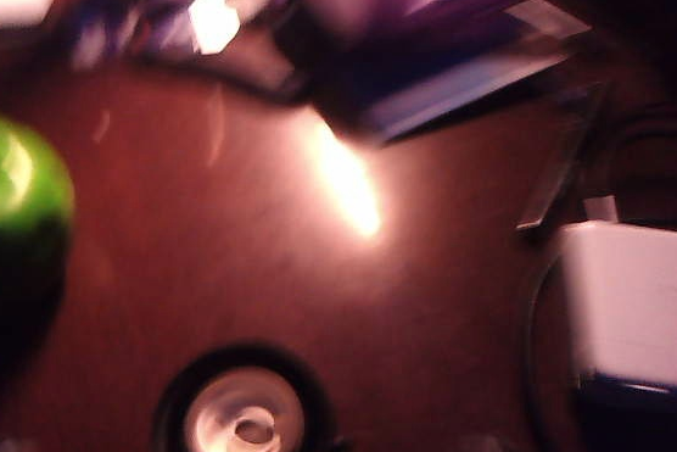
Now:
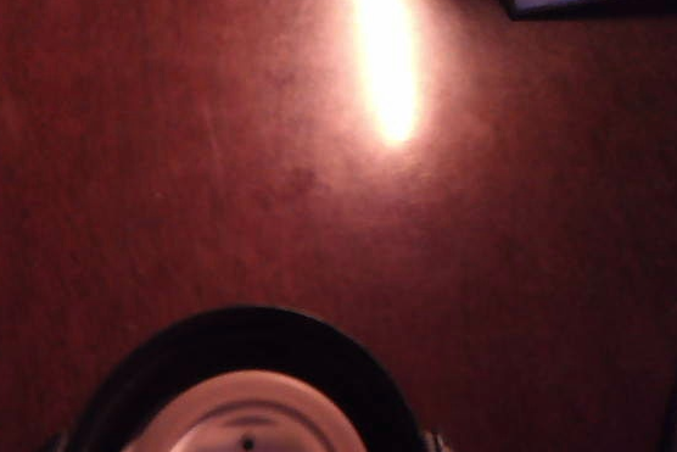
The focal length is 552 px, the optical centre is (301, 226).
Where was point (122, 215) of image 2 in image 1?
[188, 298]
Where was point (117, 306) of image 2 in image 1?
[197, 345]
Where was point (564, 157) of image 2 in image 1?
[428, 214]
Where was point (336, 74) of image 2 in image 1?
[289, 198]
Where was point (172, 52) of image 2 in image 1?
[195, 207]
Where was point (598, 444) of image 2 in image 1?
[477, 362]
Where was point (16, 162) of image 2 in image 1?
[125, 283]
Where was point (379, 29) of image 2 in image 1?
[307, 167]
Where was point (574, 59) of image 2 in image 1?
[424, 158]
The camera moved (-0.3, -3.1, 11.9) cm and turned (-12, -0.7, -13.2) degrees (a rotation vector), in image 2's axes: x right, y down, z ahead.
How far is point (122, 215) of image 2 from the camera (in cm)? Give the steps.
Match in image 1: (188, 298)
Lens distortion: small
With the camera's turn undone = (188, 298) rotated by (12, 0.7, 13.2) degrees = (195, 156)
Parallax in x = 195 - 122 = 73 px
Pixels from centre = 195 - 301 = -106 px
Depth = (focal length * move right - pixels from centre * move ahead) / parallax = (552 * (-0.3) - (-106) * 11.9) / 73 = (-165.6 - (-1261.4)) / 73 = 1095.8 / 73 = 15.0 cm
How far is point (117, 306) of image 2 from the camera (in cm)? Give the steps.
Match in image 1: (197, 345)
Lens distortion: small
With the camera's turn undone = (197, 345) rotated by (12, 0.7, 13.2) degrees = (195, 203)
Parallax in y = 203 - 306 = -103 px
Pixels from centre = 203 - 226 = -23 px
Depth = (focal length * move down - pixels from centre * move ahead) / parallax = (552 * (-3.1) - (-23) * 11.9) / (-103) = (-1711.2 - (-273.7)) / (-103) = -1437.5 / (-103) = 14.0 cm
